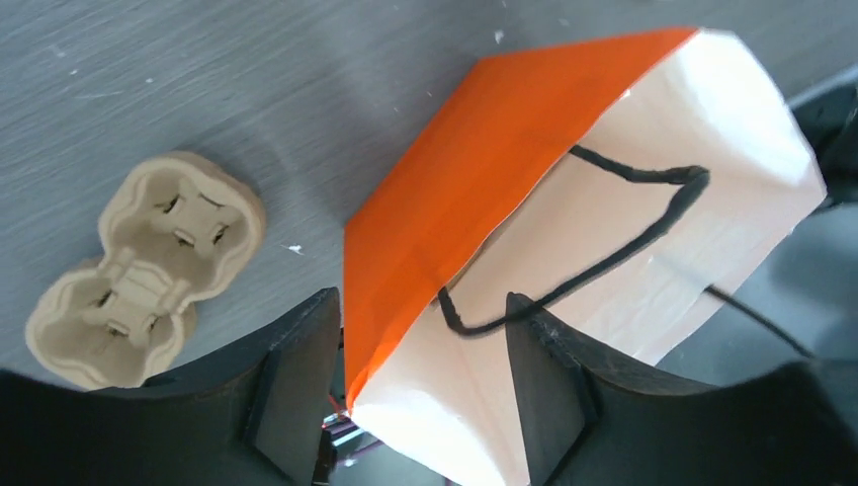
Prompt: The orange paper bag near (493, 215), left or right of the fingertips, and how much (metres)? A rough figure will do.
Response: 0.03m right

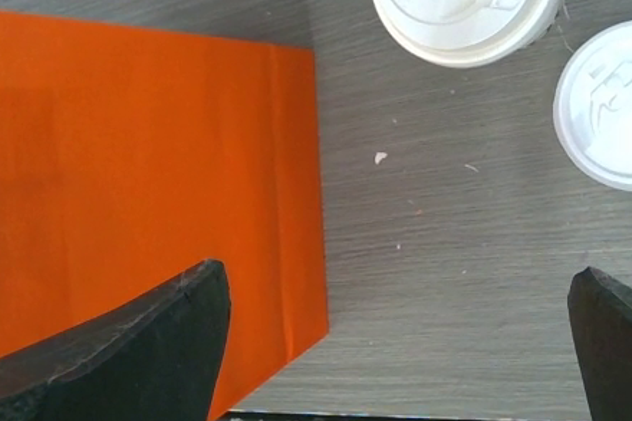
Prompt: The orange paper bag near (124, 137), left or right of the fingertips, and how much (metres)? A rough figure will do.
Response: 0.13m left

